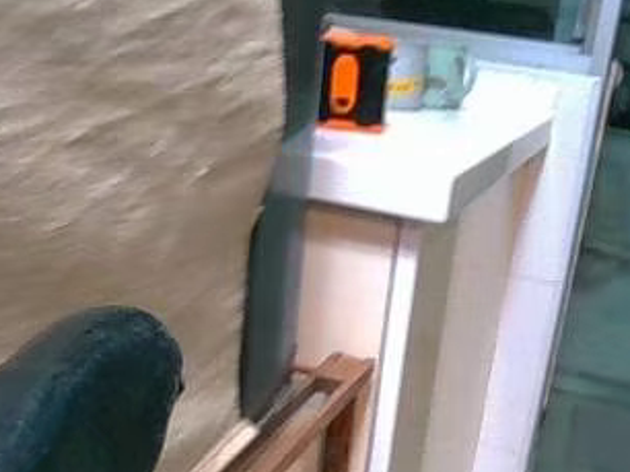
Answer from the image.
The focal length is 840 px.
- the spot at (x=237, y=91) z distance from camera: 38.1 cm
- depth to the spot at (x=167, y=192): 34.8 cm
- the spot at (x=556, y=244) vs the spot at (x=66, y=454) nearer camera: the spot at (x=66, y=454)
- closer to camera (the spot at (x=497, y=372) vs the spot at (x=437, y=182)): the spot at (x=437, y=182)
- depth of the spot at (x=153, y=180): 33.6 cm
